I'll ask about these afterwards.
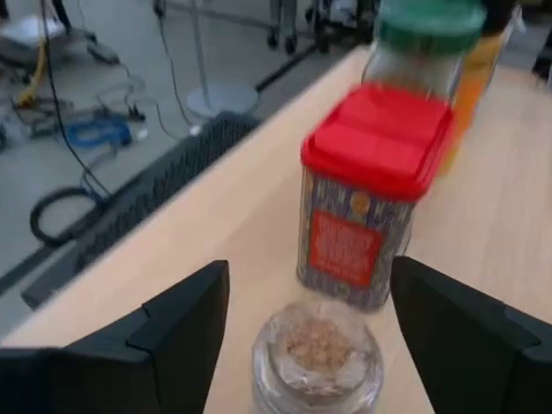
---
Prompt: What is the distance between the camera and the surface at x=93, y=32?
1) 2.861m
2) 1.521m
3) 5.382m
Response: 1)

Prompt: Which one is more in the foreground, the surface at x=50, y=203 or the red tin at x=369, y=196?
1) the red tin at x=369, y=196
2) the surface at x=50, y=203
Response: 1)

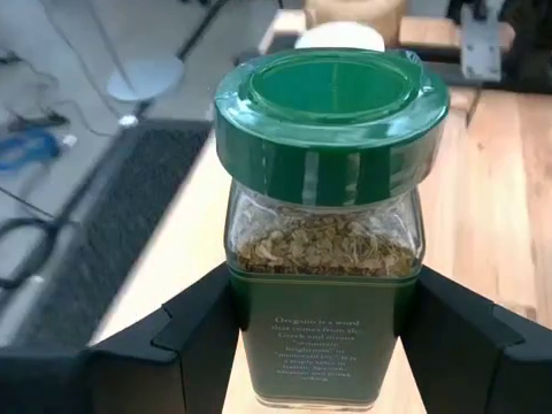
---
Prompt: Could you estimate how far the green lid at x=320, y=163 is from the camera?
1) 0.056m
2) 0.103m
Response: 1)

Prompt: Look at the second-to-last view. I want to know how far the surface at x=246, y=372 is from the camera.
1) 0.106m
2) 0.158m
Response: 2)

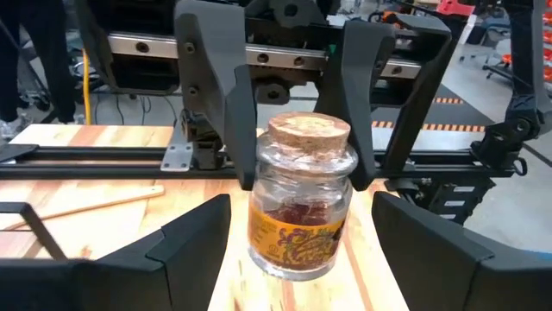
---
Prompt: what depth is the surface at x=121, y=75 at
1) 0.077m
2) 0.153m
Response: 2)

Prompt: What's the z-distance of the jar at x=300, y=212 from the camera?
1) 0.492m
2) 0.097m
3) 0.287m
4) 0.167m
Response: 2)

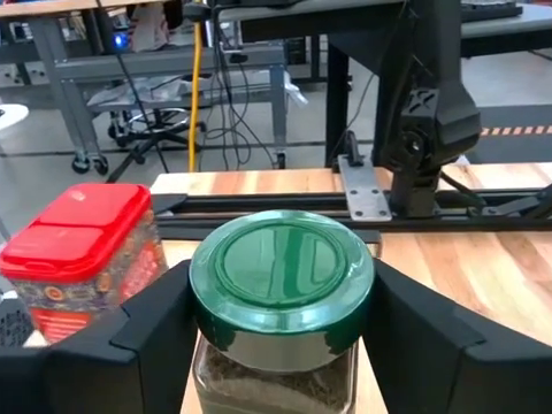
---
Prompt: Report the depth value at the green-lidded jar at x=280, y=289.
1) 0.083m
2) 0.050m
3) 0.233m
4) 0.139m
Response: 1)

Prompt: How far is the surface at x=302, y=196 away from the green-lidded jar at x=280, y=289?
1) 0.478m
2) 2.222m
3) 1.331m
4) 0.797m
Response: 1)

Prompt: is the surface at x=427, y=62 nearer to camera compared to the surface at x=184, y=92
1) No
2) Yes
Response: 2)

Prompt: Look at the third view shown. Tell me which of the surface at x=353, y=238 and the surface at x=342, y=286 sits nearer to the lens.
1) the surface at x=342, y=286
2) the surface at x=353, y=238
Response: 1)

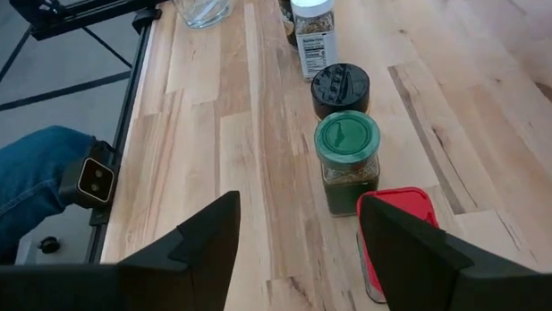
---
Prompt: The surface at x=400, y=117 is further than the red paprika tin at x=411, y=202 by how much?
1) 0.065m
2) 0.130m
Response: 2)

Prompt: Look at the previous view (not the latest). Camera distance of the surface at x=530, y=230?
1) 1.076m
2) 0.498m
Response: 2)

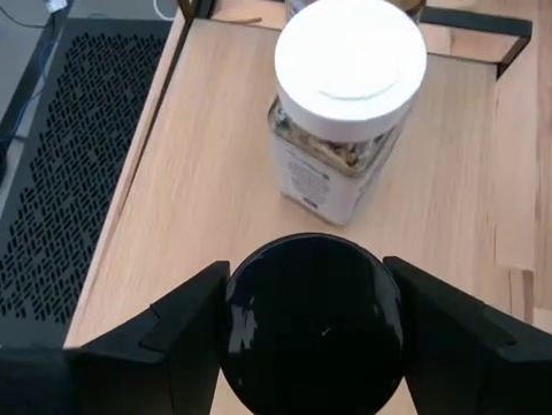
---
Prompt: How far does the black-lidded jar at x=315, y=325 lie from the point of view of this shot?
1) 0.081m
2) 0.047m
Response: 1)

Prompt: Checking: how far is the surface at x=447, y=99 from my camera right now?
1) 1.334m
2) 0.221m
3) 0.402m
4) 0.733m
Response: 2)

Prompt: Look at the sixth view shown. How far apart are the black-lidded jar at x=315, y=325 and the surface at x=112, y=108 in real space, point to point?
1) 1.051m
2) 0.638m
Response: 2)

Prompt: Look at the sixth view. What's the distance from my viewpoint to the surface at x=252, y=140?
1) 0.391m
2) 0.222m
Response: 2)

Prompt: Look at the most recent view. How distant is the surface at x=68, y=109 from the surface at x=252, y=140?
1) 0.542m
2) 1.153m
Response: 1)

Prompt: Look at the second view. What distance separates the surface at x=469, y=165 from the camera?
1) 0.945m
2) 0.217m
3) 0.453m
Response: 3)

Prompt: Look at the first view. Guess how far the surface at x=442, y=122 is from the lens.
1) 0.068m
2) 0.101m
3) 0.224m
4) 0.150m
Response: 4)

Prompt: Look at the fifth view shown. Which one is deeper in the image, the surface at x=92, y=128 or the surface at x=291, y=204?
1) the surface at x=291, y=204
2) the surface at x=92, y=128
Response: 2)

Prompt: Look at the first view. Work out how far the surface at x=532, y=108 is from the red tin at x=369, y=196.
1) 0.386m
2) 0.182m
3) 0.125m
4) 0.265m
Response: 4)

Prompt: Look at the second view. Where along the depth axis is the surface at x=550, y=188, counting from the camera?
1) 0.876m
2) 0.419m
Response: 2)

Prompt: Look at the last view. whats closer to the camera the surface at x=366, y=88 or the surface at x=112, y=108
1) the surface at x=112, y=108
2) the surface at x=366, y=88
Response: 2)

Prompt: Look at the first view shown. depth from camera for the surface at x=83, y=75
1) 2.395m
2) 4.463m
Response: 1)

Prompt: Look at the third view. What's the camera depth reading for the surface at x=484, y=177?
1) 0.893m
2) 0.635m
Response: 2)

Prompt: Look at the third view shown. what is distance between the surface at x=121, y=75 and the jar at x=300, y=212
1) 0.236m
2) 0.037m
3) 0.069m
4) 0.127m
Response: 4)

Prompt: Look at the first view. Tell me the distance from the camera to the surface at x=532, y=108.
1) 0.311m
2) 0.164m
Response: 1)

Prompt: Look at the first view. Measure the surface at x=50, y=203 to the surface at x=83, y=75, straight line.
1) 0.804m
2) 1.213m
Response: 2)

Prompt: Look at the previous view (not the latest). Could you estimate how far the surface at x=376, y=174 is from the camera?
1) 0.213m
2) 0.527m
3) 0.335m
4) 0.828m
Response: 1)

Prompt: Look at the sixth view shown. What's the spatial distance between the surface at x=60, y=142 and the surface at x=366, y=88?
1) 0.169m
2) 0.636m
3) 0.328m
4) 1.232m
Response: 2)

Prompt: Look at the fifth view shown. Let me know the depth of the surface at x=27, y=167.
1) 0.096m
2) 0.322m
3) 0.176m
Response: 2)

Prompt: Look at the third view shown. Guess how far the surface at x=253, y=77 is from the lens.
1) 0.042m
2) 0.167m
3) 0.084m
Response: 2)

